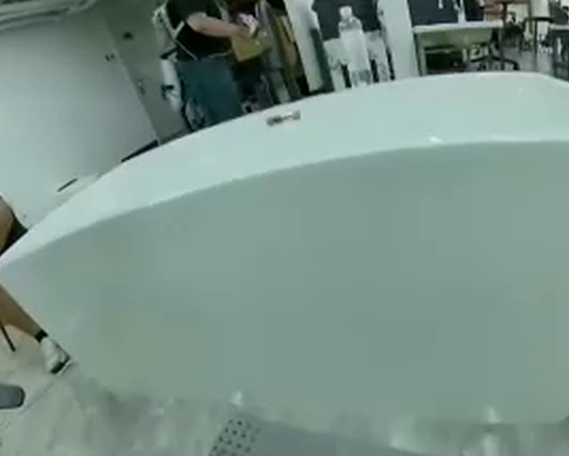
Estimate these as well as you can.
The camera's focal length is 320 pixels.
For pixel (448, 88) and pixel (99, 239), whose distance to the camera is larger? pixel (448, 88)
What distance is pixel (320, 226) from the camera at? I need it in cm. No need to be exact. Digits only. 42
Checking: how far is pixel (346, 64) from pixel (563, 312)? I need it in cm. No need to be exact. Digits only. 267
Need the closer of pixel (346, 64) and pixel (435, 152) to the camera. pixel (435, 152)
I'd like to know the distance between pixel (448, 88) and pixel (99, 239). I need it in cm. No need to be exact. Digits only. 86
